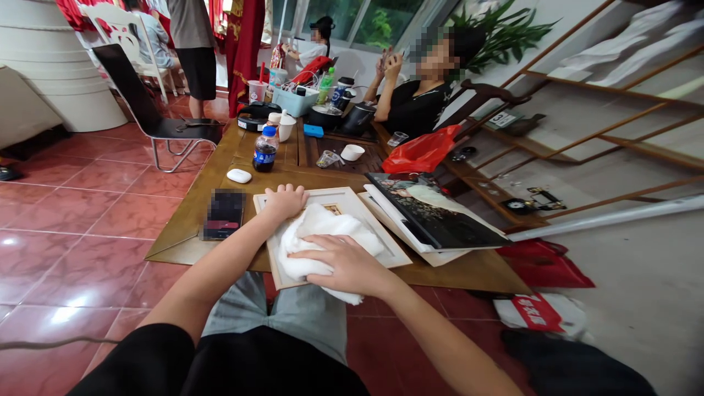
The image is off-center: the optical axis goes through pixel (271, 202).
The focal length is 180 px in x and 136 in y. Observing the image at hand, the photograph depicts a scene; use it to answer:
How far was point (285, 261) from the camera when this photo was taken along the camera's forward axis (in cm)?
29.1

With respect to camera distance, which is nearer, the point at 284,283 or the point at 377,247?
the point at 284,283

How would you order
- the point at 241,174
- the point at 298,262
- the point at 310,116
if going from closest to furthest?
the point at 298,262
the point at 241,174
the point at 310,116

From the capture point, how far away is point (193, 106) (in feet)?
5.24

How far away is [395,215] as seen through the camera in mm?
419

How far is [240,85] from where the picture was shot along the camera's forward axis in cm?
150.0

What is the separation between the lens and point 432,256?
1.209ft

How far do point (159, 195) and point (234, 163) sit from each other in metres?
1.05

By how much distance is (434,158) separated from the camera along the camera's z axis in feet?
2.07

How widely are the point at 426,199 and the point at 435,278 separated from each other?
24.4 centimetres

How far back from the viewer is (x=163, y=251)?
0.32 metres

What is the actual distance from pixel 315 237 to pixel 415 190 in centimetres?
38.8

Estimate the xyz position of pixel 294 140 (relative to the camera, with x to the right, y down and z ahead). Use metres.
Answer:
(0.092, -0.329, 0.705)

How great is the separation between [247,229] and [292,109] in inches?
34.25

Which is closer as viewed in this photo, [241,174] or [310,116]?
[241,174]

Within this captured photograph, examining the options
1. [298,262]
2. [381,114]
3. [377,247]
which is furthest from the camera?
[381,114]

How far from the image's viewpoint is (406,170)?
68.7 centimetres

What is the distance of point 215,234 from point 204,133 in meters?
1.34

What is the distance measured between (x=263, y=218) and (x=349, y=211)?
22.0cm

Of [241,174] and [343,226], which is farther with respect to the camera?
[241,174]

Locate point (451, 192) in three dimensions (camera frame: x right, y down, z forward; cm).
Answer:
(140.1, -10.4, 136.8)

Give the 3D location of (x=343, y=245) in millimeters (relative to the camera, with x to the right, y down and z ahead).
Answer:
(113, 90, 276)

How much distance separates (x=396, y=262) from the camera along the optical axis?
0.33m
